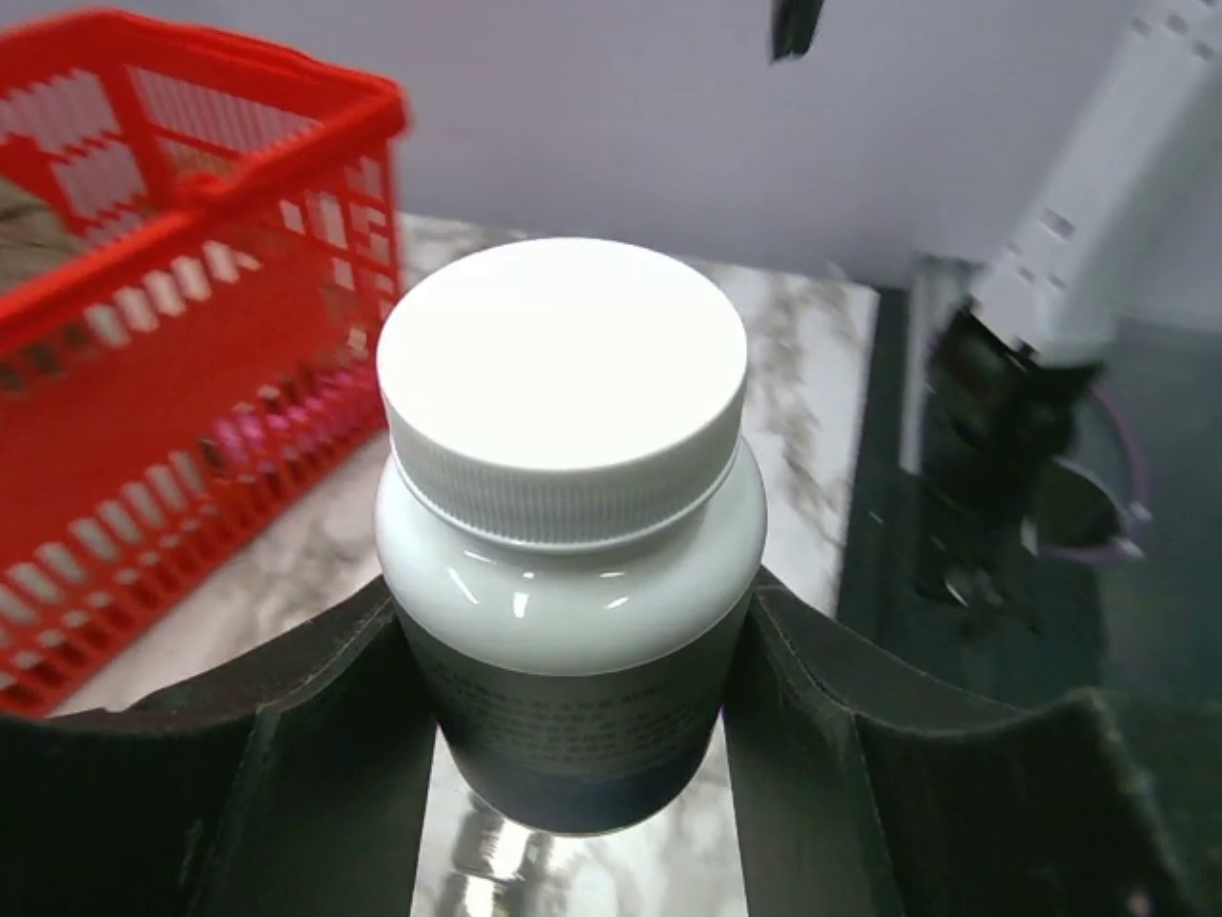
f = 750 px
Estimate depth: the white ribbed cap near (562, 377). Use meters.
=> 0.073 meters.
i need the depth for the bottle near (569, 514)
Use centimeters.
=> 7.0 centimeters.
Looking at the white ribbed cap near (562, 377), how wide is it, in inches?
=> 1.4 inches.
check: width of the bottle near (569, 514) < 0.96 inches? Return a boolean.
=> False
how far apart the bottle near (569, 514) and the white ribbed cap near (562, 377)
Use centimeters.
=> 1.4 centimeters.
